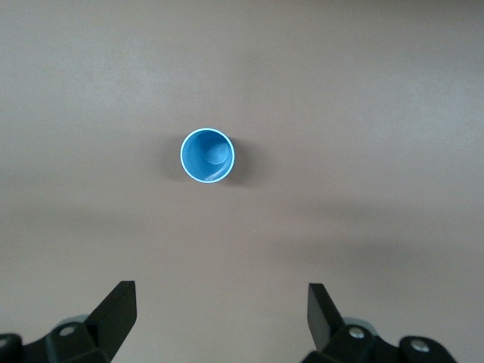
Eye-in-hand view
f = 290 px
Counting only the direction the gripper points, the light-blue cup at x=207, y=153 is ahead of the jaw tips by 36.7 centimetres.
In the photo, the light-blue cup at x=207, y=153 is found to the left of the gripper.
